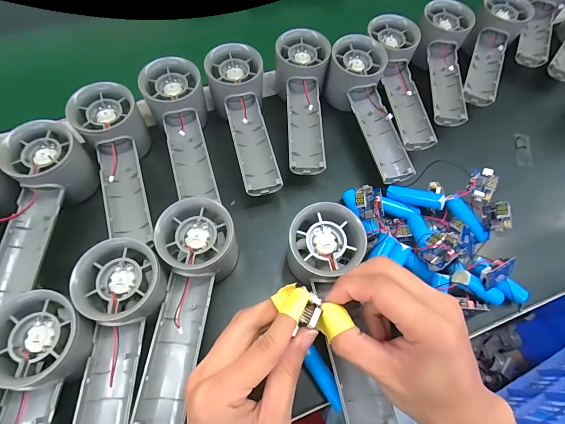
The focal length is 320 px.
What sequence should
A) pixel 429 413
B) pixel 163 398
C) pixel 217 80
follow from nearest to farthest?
pixel 429 413 → pixel 163 398 → pixel 217 80

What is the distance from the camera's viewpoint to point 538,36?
1.278ft

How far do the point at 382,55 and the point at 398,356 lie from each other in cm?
28.4

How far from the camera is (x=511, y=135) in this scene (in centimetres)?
35.4

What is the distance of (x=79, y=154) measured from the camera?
0.911ft

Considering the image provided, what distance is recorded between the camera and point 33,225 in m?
0.26

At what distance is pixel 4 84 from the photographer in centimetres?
125.3

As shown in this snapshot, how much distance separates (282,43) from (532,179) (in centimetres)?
29.7

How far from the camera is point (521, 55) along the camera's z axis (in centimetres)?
36.7

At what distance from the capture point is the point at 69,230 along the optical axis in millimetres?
305

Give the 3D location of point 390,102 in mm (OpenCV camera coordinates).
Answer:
(112, -113, 327)

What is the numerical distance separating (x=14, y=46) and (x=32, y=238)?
145.3cm

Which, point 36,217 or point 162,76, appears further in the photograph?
point 162,76

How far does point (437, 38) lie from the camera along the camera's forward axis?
359 millimetres

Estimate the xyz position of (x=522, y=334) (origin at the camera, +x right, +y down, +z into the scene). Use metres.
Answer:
(0.685, 0.349, 0.904)

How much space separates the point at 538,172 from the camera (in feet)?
1.09

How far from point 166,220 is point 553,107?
1.463 ft

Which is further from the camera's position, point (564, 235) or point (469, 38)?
point (469, 38)

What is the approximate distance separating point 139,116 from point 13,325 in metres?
0.20

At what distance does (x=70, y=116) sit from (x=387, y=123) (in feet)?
0.98

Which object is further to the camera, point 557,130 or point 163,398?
point 557,130

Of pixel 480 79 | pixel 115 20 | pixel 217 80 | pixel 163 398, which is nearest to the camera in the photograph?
pixel 163 398

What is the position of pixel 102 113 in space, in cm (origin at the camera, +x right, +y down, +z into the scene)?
(-16.6, -9.0, 29.1)
